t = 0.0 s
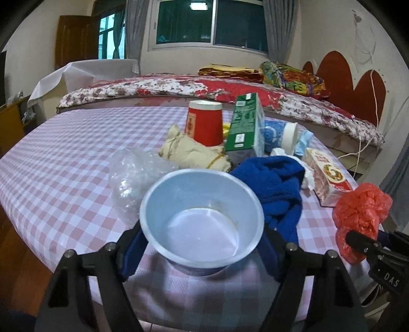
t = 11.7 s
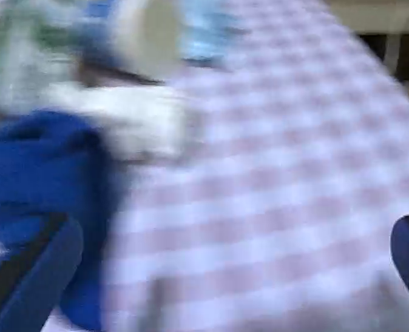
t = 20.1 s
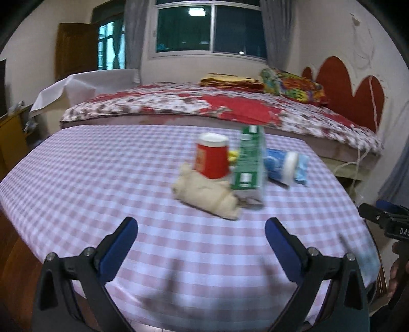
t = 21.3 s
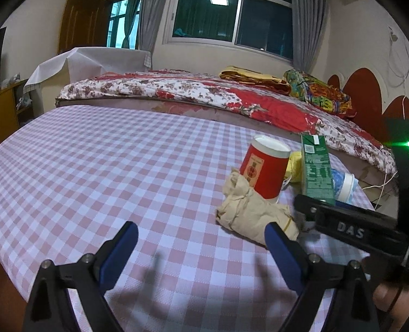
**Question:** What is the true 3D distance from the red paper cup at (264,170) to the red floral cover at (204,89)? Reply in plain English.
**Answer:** It comes to 405 millimeters.

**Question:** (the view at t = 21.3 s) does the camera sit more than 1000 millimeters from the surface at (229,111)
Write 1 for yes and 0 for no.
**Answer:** 0

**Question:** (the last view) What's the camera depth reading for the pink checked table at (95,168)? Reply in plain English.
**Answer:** Around 230 millimeters.

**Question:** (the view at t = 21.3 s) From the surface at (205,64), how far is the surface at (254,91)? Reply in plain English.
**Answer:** Around 1446 millimeters, point to point.

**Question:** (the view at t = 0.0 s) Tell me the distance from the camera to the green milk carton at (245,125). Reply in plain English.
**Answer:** I'd estimate 191 millimeters.

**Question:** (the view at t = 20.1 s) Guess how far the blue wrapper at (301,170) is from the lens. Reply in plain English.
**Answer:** That's 277 millimeters.

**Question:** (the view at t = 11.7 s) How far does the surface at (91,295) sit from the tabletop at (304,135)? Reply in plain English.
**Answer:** It's about 160 millimeters.

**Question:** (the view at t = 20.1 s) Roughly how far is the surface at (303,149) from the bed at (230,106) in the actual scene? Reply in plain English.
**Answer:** I'd say 304 millimeters.

